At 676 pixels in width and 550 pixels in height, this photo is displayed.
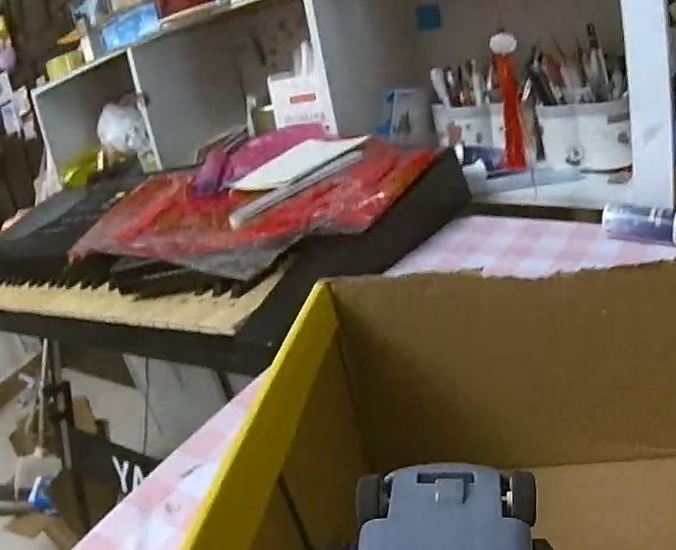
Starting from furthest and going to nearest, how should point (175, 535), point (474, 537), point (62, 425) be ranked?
1. point (62, 425)
2. point (175, 535)
3. point (474, 537)

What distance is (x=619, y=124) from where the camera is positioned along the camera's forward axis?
2.275 ft

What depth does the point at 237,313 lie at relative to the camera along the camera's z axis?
533mm

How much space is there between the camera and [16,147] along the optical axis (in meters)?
1.895

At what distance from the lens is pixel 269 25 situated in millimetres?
1100

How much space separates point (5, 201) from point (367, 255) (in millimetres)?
2005

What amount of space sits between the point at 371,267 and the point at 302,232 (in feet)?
0.234

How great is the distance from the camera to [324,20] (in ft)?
2.537

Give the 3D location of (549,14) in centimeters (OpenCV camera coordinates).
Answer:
(28.2, -38.9, 80.3)

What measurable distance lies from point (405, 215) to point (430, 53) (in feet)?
1.470

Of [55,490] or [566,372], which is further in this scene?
[55,490]

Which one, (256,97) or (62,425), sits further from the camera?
(62,425)

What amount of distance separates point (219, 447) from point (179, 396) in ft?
3.093

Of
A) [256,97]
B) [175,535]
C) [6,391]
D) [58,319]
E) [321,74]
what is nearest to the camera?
[175,535]

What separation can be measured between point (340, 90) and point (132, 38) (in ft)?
1.498

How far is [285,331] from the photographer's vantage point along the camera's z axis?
1.647ft

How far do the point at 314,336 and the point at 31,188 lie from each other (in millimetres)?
2004

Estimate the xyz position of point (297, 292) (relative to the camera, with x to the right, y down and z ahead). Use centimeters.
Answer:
(-3.4, 1.4, 53.0)

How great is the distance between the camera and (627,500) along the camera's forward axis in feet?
0.856

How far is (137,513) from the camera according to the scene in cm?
34.3

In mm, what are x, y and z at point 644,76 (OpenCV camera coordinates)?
(268, -195, 499)

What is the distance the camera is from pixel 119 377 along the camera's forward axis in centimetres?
200.4

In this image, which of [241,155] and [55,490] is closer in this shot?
[241,155]
